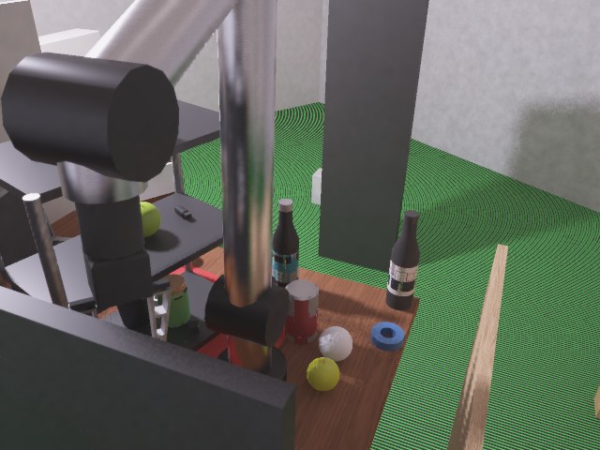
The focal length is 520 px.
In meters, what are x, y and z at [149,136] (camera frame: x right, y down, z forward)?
(-0.135, -0.079, 0.464)

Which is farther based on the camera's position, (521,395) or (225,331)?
(521,395)

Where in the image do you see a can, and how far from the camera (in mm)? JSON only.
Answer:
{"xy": [302, 312], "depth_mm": 1006}

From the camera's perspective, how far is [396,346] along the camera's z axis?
1040 millimetres

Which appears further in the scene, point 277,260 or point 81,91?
point 277,260

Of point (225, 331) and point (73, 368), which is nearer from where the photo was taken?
point (73, 368)

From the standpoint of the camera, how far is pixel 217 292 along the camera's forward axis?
33.98 inches

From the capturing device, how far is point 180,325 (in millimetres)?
1066

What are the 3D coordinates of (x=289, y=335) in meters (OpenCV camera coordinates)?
(-0.022, 0.223, 1.049)

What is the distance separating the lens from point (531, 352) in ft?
7.269

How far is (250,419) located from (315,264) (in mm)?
2439

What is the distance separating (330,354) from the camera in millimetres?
985

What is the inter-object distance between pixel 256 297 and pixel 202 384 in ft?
1.683

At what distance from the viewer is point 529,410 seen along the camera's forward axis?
6.409 feet

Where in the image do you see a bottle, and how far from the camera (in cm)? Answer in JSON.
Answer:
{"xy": [285, 247], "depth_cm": 112.0}

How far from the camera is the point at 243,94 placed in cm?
68.7

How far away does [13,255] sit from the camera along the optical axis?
121.0cm

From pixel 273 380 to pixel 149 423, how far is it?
113 millimetres

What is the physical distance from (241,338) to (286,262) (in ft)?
0.970
